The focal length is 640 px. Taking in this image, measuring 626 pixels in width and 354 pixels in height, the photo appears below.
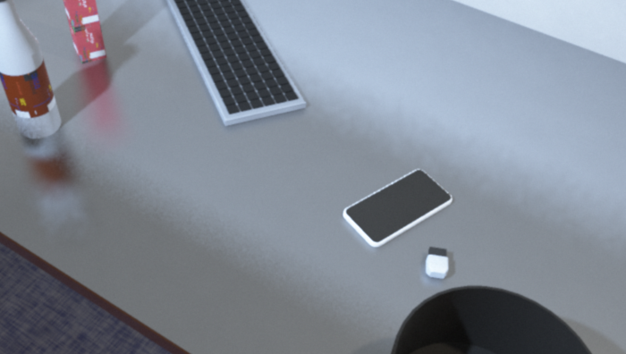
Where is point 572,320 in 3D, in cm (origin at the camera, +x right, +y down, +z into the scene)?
(31.2, 17.2, 78.2)

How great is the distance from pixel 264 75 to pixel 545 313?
562 millimetres

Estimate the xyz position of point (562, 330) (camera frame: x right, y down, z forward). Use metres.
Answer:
(0.248, 0.153, 0.649)

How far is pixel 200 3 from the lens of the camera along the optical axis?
1136 millimetres

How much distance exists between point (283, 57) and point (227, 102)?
161mm

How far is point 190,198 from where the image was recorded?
860 mm

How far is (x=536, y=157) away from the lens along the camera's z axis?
965 mm

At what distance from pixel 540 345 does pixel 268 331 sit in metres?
0.295

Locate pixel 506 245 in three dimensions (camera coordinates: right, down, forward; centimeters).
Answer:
(25.3, 9.0, 85.0)

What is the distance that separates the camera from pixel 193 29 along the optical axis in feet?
3.555

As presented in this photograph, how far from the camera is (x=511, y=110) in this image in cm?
103.3

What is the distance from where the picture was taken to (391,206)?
867 millimetres

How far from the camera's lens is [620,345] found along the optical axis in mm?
765

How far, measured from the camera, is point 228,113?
0.955m

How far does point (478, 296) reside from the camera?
0.675 meters
